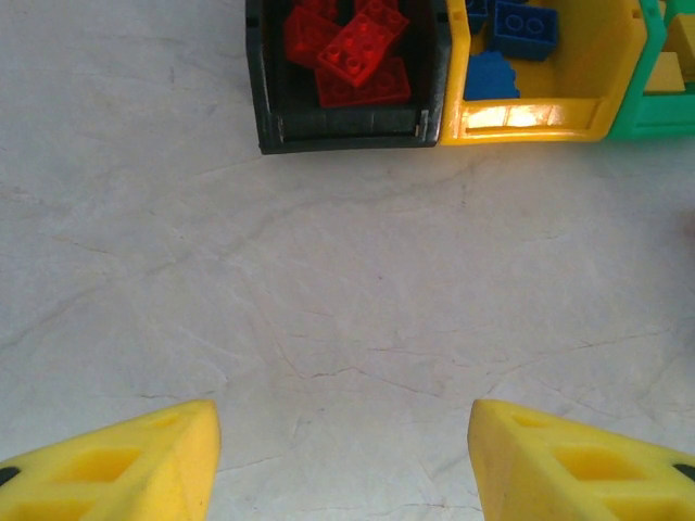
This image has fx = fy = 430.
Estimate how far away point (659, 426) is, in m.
0.287
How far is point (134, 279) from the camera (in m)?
0.288
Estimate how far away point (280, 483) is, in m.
0.267
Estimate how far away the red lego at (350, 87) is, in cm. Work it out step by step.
Physical span ≈ 6.4 cm
Edges: (319, 92), (408, 78)
Span in the image = √((408 - 319)² + (92 - 78)²) = 90 px
Distance = focal length × physical span / span in the image = 430 × 6.4 / 90 = 30.6 cm
